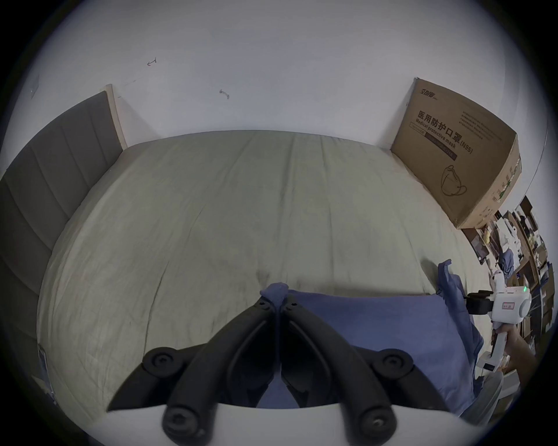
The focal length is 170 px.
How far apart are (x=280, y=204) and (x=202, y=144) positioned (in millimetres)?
427

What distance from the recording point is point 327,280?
9.81 inches

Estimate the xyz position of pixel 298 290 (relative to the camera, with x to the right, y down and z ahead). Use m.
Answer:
(0.029, 0.100, 0.234)

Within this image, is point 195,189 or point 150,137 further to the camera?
point 150,137

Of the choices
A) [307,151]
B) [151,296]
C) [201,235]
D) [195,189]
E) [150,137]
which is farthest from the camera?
[150,137]

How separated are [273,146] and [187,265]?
18.71 inches

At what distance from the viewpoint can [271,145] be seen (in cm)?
54.8

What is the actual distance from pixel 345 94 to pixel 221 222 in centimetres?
76.0

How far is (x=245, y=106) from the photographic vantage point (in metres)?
0.587

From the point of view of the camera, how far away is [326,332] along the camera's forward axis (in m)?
0.063

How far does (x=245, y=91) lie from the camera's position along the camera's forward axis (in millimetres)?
531

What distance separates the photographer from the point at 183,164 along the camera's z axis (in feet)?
1.409

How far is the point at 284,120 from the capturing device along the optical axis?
656 millimetres

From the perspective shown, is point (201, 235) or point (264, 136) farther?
point (264, 136)

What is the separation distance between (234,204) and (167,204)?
0.532 feet

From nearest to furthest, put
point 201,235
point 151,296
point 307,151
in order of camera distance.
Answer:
point 151,296, point 201,235, point 307,151

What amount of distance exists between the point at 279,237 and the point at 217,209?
140mm

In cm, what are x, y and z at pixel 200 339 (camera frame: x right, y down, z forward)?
(-10.6, 15.7, 17.1)

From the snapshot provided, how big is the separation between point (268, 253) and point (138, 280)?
23.9cm

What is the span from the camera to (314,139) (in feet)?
2.077

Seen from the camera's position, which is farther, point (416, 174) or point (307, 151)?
point (416, 174)

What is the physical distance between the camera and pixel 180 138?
0.575 m

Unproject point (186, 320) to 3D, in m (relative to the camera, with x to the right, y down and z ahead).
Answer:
(-0.131, 0.137, 0.184)
